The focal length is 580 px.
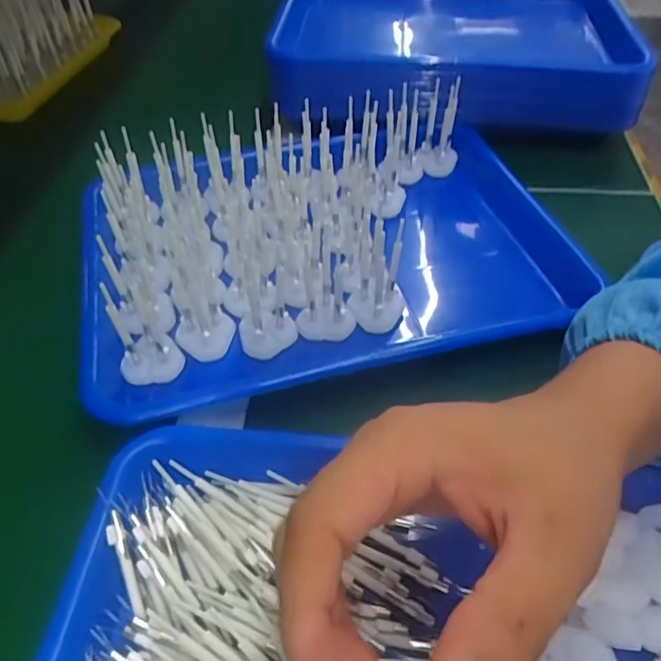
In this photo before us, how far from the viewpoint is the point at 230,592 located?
26.8cm

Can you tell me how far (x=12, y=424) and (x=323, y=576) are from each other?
0.695 metres

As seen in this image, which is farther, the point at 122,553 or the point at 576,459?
the point at 122,553

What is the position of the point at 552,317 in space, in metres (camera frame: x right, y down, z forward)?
(0.136, -0.008, 0.360)

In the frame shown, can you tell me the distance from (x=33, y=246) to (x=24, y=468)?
28.7cm

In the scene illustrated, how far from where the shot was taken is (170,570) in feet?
0.874

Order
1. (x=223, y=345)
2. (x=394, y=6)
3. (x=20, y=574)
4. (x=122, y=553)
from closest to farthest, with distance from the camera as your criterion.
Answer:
(x=122, y=553) → (x=223, y=345) → (x=394, y=6) → (x=20, y=574)

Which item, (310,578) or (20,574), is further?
(20,574)

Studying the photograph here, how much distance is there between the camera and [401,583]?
27.4cm

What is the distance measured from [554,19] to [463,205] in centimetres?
34.4

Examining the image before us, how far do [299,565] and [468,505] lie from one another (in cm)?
5.8

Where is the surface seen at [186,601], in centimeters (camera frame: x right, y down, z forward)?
(-6.4, 12.1, 26.0)

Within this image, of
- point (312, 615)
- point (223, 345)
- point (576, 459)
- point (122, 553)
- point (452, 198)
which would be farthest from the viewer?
point (452, 198)

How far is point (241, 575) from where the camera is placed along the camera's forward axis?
267mm

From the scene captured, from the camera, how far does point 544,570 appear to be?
165mm

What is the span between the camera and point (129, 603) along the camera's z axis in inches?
10.09

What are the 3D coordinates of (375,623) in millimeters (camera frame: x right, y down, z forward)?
(20, 130, 262)

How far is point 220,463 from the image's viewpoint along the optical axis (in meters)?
0.305

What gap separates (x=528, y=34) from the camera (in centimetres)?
66.6

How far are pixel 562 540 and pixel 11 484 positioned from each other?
2.446 ft

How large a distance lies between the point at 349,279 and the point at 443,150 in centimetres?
17.4

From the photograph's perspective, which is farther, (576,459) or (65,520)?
(65,520)

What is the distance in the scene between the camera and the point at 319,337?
1.229 feet
